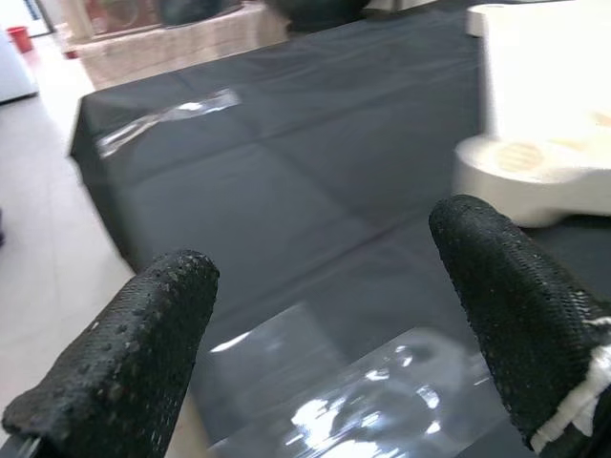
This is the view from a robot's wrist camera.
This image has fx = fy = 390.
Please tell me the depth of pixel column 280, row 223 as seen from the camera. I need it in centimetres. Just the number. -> 28.5
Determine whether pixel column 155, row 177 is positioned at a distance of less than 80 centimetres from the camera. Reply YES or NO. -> YES
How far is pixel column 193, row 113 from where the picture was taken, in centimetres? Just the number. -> 47.5
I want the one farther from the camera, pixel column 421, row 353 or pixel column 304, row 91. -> pixel column 304, row 91
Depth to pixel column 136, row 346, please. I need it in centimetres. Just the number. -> 6.3
